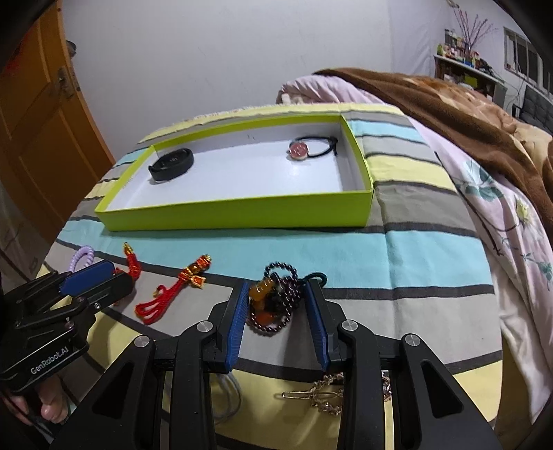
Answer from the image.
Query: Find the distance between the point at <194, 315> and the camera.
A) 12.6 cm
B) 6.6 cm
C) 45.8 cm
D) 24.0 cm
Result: A
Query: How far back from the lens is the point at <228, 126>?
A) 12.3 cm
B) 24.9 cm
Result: B
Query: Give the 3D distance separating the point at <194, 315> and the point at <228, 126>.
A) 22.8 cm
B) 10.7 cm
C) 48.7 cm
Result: A
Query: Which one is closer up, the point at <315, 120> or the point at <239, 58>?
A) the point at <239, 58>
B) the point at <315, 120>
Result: B
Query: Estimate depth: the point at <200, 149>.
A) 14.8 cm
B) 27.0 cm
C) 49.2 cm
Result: B
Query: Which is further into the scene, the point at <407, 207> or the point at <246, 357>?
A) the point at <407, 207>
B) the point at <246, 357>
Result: A
